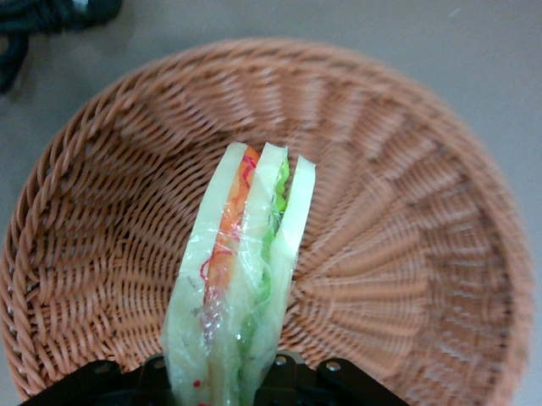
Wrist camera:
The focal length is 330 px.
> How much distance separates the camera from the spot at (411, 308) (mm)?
Approx. 225 mm.
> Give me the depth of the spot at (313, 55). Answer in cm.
Approx. 17 cm.
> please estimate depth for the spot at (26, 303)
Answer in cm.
Approx. 18 cm.
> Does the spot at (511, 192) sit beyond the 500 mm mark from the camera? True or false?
False.
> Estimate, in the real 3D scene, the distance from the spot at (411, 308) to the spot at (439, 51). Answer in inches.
Approx. 7 in.
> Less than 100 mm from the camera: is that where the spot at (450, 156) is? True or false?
False.
